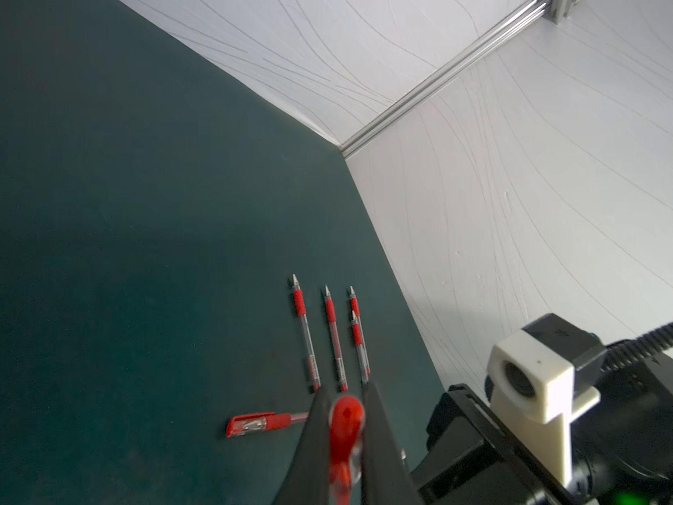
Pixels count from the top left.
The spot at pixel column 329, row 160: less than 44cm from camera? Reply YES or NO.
NO

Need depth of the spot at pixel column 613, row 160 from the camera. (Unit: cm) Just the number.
54.7

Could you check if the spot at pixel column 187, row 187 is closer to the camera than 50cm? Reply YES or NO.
YES

